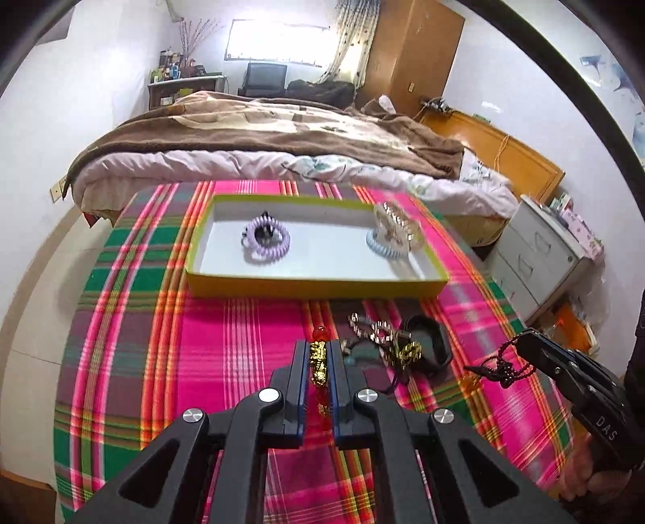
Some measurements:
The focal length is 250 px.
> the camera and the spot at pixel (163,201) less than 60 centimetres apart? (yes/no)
yes
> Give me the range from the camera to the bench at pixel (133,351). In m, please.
Maybe 0.165 metres.
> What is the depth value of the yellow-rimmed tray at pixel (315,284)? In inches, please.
Around 9.0 inches.
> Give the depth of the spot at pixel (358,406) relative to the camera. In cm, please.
About 7.3 centimetres from the camera.
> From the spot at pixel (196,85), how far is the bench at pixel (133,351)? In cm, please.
It's about 268.9 centimetres.
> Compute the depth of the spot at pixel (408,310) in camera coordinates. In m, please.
It's about 0.265 metres away.
